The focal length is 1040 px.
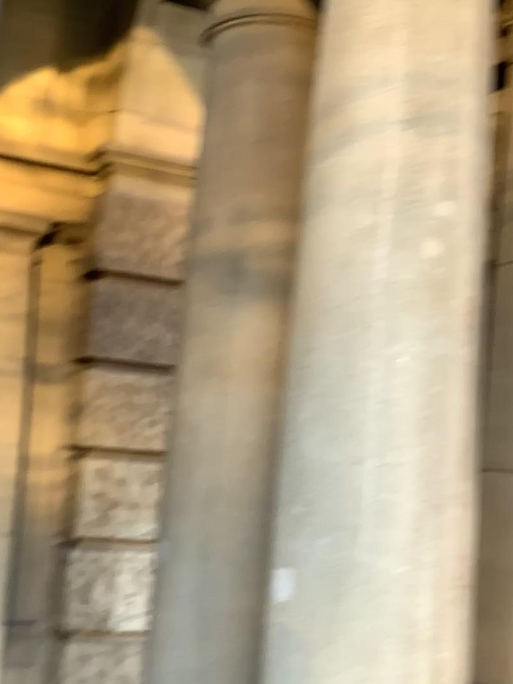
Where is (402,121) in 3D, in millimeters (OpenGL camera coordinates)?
(288, 436, -2088)

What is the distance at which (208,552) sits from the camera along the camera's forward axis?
2587 millimetres

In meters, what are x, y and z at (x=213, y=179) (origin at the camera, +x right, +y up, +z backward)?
(-0.11, 0.43, -2.77)

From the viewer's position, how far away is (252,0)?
280 centimetres

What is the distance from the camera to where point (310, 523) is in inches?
81.3

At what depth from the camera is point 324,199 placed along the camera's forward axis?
216 cm

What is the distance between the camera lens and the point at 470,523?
6.82 feet

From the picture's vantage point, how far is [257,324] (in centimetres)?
265

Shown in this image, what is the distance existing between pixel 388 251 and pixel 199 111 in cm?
101

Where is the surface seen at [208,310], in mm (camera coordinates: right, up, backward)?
(-124, 83, -2712)

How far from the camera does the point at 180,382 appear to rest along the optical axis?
9.01ft

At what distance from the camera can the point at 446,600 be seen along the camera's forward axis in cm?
198

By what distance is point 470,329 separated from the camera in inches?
82.8
